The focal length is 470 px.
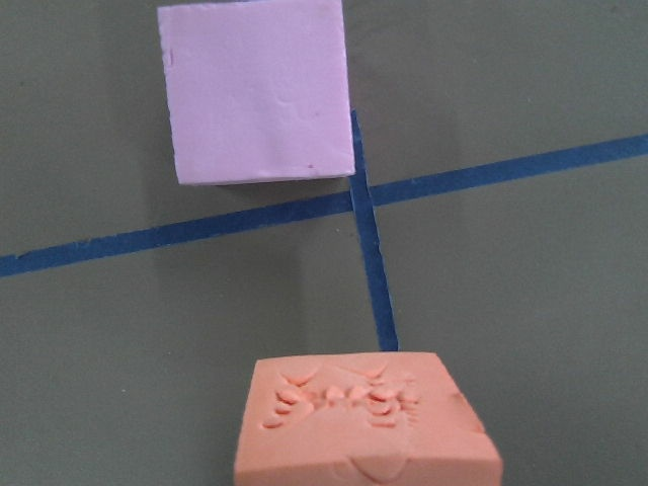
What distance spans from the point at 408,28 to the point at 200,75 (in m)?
0.107

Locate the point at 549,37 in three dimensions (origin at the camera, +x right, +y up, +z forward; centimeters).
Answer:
(10.5, 9.7, 22.0)

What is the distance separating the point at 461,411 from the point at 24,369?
0.213 m

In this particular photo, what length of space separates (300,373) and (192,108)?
0.095m

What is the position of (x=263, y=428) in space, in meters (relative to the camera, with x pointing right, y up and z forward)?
(-0.015, -0.045, 0.117)

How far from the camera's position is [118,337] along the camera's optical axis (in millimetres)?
230

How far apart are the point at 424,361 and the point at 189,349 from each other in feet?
0.434

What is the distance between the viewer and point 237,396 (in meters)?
0.236

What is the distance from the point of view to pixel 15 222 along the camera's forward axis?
221 mm

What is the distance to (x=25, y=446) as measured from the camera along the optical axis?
235mm

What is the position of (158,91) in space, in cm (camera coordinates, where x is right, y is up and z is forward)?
(-7.6, 7.1, 21.6)

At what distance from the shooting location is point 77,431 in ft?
0.771

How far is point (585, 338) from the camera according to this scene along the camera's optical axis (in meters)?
0.238

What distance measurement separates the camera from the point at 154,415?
0.772 ft

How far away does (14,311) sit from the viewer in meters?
0.226

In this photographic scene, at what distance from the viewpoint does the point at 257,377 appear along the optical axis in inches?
5.45

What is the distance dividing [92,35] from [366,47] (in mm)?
124
